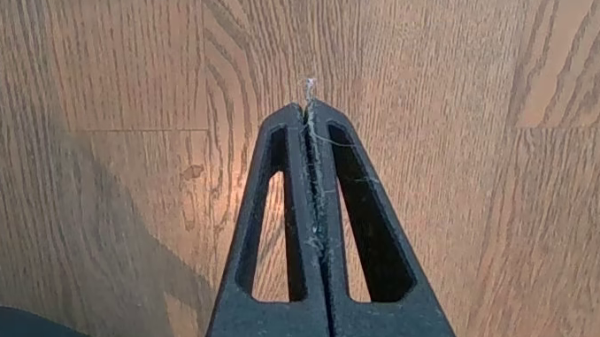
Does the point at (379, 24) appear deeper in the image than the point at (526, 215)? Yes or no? no
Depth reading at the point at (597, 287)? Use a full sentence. The camera sees the point at (597, 287) at a depth of 56.4 centimeters.
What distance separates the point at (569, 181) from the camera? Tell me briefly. The point at (569, 181) sits 51.0 centimeters from the camera.
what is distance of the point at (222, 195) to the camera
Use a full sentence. Seen from the camera, the point at (222, 195) lies at a depth of 50.2 centimeters.
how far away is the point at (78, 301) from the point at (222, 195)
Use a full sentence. The point at (222, 195) and the point at (78, 301) sit about 18.7 centimeters from each other.
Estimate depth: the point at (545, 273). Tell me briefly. The camera depth at the point at (545, 273) is 55.1 centimeters.
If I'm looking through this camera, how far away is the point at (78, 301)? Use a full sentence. The camera sees the point at (78, 301) at a depth of 54.6 centimeters.
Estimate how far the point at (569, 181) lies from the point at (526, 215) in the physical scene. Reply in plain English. Straight-line distance, the point at (526, 215) to the point at (569, 181): 4.6 centimeters.
